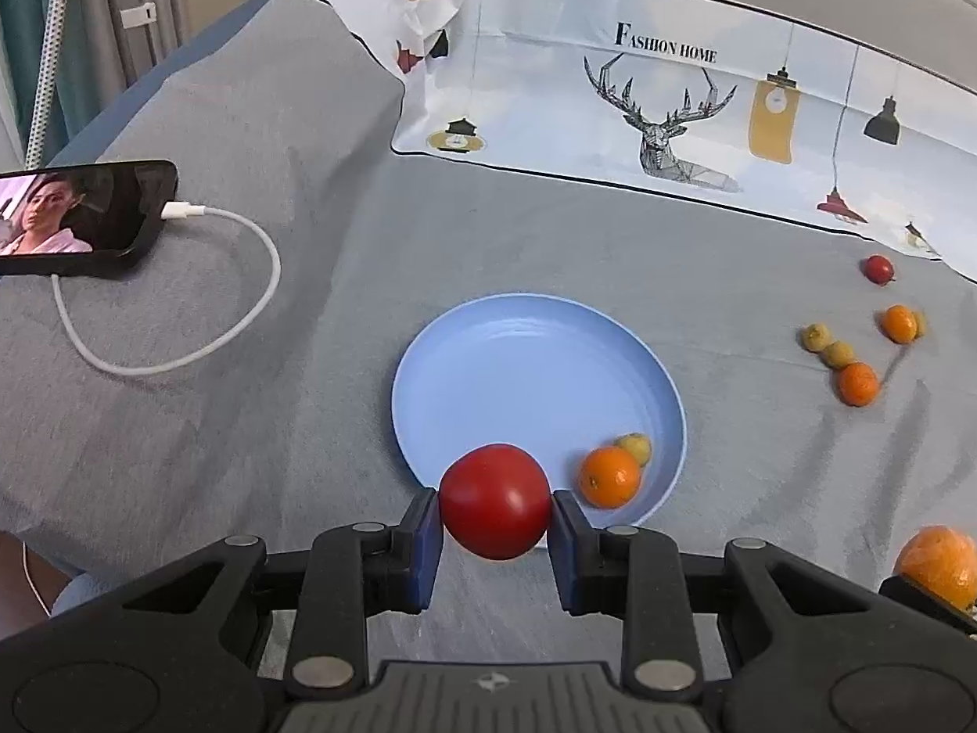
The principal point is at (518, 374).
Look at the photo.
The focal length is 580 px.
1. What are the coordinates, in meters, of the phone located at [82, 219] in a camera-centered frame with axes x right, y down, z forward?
(-0.207, -0.071, 0.229)
